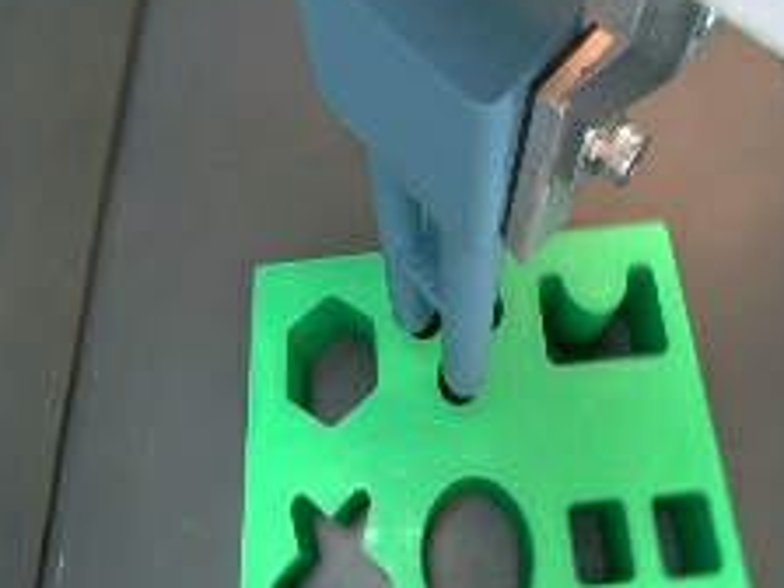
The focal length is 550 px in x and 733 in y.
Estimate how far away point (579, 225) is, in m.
0.357
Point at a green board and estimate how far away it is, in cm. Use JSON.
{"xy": [589, 428], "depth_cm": 26.7}
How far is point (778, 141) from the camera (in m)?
0.365
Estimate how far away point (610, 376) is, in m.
0.275
